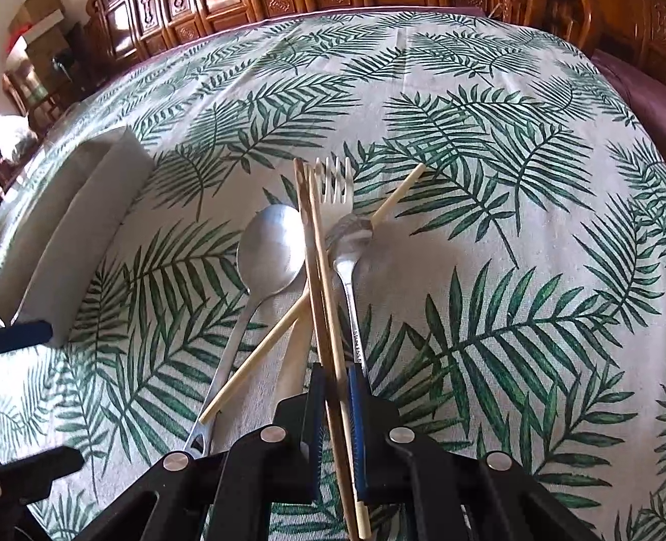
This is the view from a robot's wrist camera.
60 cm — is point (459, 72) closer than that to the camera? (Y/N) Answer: Y
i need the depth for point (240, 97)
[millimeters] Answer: It's about 298 mm away.
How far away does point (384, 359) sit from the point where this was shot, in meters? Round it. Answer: About 0.14 m from the camera.
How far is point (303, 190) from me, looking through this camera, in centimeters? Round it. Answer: I'd estimate 17 cm.
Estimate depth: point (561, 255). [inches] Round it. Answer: Roughly 6 in.
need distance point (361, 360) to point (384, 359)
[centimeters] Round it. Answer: 1 cm or so.
